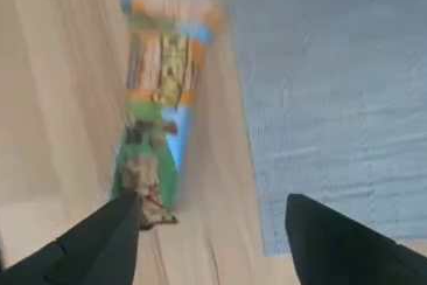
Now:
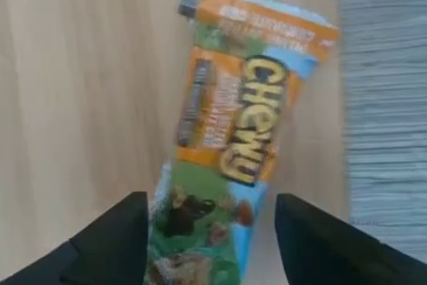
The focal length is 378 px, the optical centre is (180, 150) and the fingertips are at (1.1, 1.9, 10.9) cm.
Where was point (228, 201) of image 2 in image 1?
[162, 121]
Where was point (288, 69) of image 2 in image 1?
[190, 38]
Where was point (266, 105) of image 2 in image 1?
[178, 60]
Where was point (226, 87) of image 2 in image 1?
[153, 51]
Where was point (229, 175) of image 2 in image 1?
[160, 104]
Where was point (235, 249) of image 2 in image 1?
[171, 151]
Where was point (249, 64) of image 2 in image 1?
[164, 41]
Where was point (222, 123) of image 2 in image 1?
[153, 73]
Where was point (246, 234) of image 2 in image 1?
[176, 141]
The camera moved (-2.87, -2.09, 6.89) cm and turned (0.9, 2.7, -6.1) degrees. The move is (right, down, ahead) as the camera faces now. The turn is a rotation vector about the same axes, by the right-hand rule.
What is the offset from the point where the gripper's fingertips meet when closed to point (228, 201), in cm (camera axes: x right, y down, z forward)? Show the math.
Same point in image 1: (162, 121)
Lens distortion: small
With the camera's turn undone = (162, 121) rotated by (-0.9, -2.7, 6.1) degrees = (147, 124)
Shift in x = 147 − 228 = -81 px
Pixels from centre = 147 − 180 = -33 px
Depth = (focal length × move right − pixels from centre × move ahead) ÷ shift = (378 × (-2.87) − (-33) × 6.89) ÷ (-81) = (-1084.86 − (-227.37)) ÷ (-81) = -857.49 ÷ (-81) = 10.6 cm
Right of the camera = (x − centre x) × depth ÷ focal length = (228 − 180) × 10.6 ÷ 378 = 1.3 cm
Down from the camera = (y − centre y) × depth ÷ focal length = (201 − 150) × 10.6 ÷ 378 = 1.4 cm
From the fingertips = (right, down, depth) − fingertips = (1.3, 1.4, 10.6) − (1.1, 1.9, 10.9) = (0.2, -0.5, -0.3) cm
Between the fingers? yes
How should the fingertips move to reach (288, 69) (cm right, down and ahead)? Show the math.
Same point in image 1: (190, 38)
Lens distortion: small
With the camera's turn undone = (190, 38) rotated by (-0.9, -2.7, 6.1) degrees = (184, 45)
Shift in x = 184 − 288 = -104 px
Pixels from centre = 184 − 180 = 4 px
Depth = (focal length × move right − pixels from centre × move ahead) ÷ shift = (378 × (-2.87) − 4 × 6.89) ÷ (-104) = (-1084.86 − 27.56) ÷ (-104) = -1112.42 ÷ (-104) = 10.7 cm
Right of the camera = (x − centre x) × depth ÷ focal length = (288 − 180) × 10.7 ÷ 378 = 3.1 cm
Down from the camera = (y − centre y) × depth ÷ focal length = (69 − 150) × 10.7 ÷ 378 = -2.3 cm
From the fingertips = (right, down, depth) − fingertips = (3.1, -2.3, 10.7) − (1.1, 1.9, 10.9) = (2.0, -4.2, -0.2) cm
Between the fingers? no
